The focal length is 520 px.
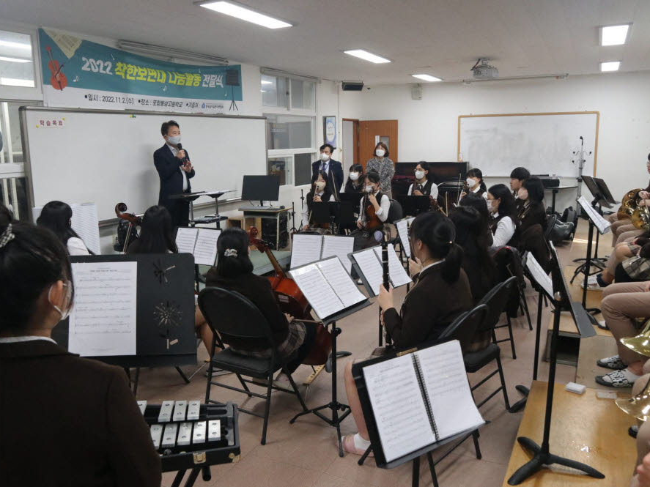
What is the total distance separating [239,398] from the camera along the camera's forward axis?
3.20 meters

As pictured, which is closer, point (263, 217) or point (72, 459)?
point (72, 459)

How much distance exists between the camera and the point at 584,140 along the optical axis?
9.83 meters

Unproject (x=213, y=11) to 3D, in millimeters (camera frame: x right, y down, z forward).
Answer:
(-948, -1976, 4376)

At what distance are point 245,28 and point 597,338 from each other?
13.5 ft

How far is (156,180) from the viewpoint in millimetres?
6081

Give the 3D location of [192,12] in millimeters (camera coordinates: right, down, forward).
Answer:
(-1137, -1977, 4403)

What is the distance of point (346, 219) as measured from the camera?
596cm

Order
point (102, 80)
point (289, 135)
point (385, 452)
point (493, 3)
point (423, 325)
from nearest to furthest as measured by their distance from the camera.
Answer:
point (385, 452) → point (423, 325) → point (493, 3) → point (102, 80) → point (289, 135)

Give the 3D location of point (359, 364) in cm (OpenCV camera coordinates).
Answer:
(10, 36, 153)

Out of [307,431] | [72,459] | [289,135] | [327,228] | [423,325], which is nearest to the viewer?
[72,459]

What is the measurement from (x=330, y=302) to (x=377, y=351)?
40cm

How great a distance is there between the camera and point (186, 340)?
199 centimetres

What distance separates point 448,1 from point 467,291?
2840 mm

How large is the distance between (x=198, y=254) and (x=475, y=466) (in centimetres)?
236

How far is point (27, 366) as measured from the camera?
0.97 metres

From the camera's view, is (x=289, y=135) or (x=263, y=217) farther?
(x=289, y=135)

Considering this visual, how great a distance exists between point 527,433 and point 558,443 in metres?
0.14

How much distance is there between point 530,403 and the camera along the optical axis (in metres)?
2.67

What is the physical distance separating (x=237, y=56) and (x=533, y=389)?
563 cm

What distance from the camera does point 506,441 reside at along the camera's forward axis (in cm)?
268

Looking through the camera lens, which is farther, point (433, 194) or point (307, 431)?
point (433, 194)

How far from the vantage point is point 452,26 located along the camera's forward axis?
5227mm
